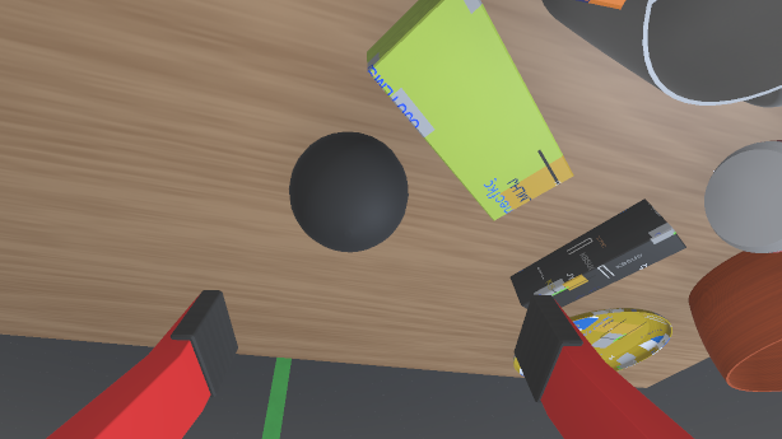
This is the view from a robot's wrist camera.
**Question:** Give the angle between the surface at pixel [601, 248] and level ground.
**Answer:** 90°

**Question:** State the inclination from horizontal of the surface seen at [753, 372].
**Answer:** 84°

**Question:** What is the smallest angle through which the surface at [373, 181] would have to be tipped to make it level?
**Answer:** 51°

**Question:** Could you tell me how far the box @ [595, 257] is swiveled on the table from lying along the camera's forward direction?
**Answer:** 46°

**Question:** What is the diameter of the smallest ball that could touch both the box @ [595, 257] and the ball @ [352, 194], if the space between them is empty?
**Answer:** 0.15 m

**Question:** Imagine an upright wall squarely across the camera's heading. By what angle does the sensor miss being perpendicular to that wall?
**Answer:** 41°

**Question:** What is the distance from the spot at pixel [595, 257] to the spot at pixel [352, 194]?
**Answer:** 0.20 m

